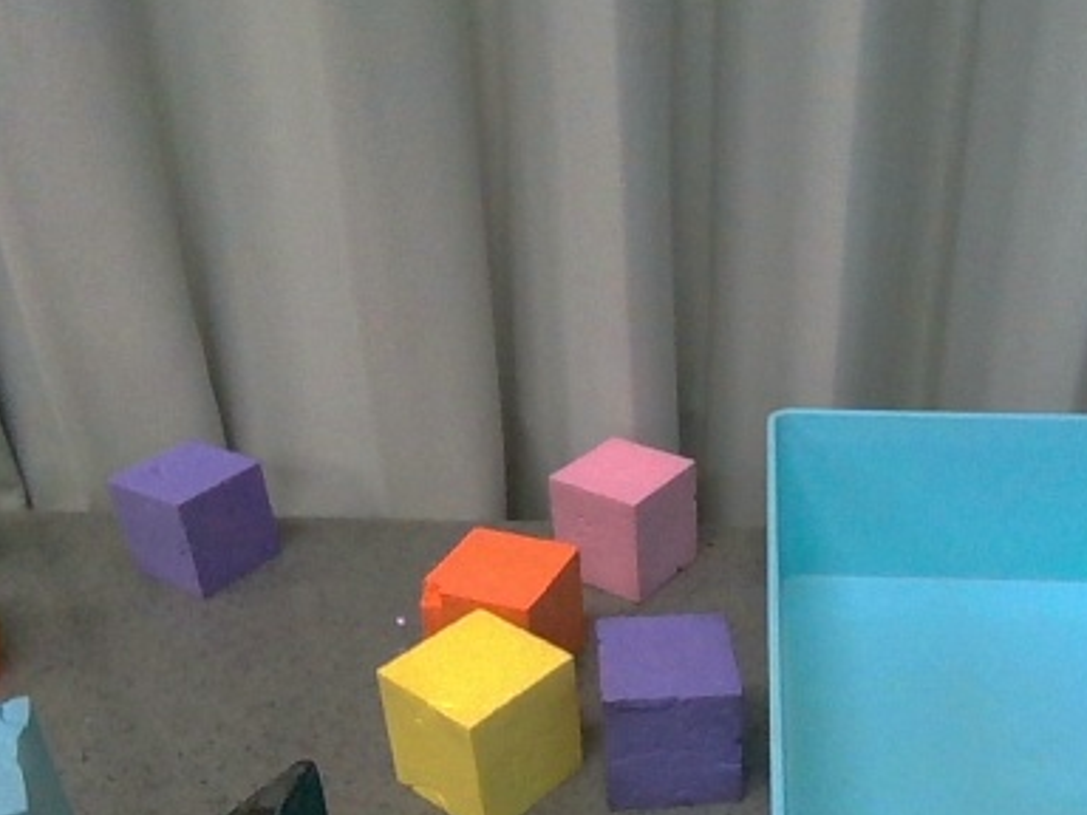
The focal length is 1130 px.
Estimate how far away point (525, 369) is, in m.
0.70
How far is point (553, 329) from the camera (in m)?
0.68
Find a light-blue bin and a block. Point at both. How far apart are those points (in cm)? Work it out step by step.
Light-blue bin: at (1054, 632), depth ≈ 59.8 cm
Block: at (482, 703), depth ≈ 45.3 cm
Gap across the image ≈ 27.9 cm
Depth gap = 59.8 − 45.3 = 14.5 cm
Distance = √(gap across the image² + depth gap²) = √(27.9² + 14.5²) = 31.4 cm
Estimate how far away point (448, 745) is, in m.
0.46
